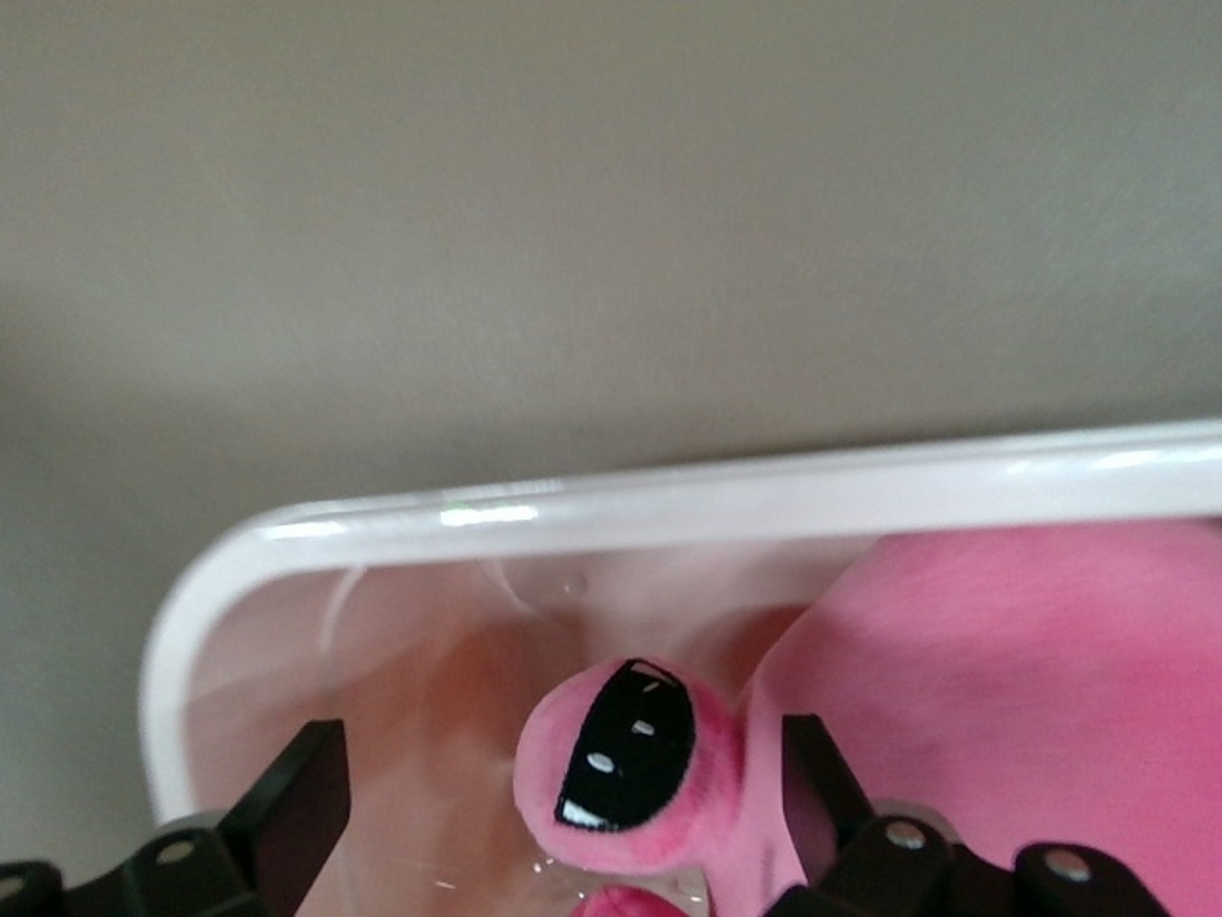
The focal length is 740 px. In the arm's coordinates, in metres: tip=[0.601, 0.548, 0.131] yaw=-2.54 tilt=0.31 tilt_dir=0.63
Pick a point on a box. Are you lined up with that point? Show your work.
Box: pixel (417, 619)
Spot straight below the gripper: (601, 686)
Gap right in the image ≈ -0.087 m
Gap up in the image ≈ -0.008 m (measured in the arm's xy plane; from this camera angle, the point appears above the landing spot)
Image right, in the arm's axes = (cos(yaw), sin(yaw)) = (cos(-2.54), sin(-2.54)) = (-0.824, -0.566)
Image up, in the arm's axes = (-sin(yaw), cos(yaw)) = (0.566, -0.824)
Move = gap right × image right + gap up × image up = -0.087 × (-0.824, -0.566) + (-0.008) × (0.566, -0.824) = (0.067, 0.056) m
Goal = tip + move = (0.601, 0.548) + (0.067, 0.056) = (0.668, 0.604) m
Distance to move = √(0.067² + 0.056²) = 0.087 m
Lined up (within 0.02 m)? 0.087 ≥ 0.02, so no
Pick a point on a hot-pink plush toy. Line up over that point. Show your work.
Hot-pink plush toy: pixel (1012, 679)
Spot straight below the gripper: (601, 686)
Gap right in the image ≈ 0.098 m
Gap up in the image ≈ 0.003 m
Image right, in the arm's axes = (cos(yaw), sin(yaw)) = (cos(-2.54), sin(-2.54)) = (-0.824, -0.566)
Image up, in the arm's axes = (-sin(yaw), cos(yaw)) = (0.566, -0.824)
Move = gap right × image right + gap up × image up = 0.098 × (-0.824, -0.566) + 0.003 × (0.566, -0.824) = (-0.079, -0.058) m
Goal = tip + move = (0.601, 0.548) + (-0.079, -0.058) = (0.522, 0.490) m
Distance to move = √((-0.079)² + (-0.058)²) = 0.098 m
Lined up already (within 0.02 m)? 0.098 ≥ 0.02, so no
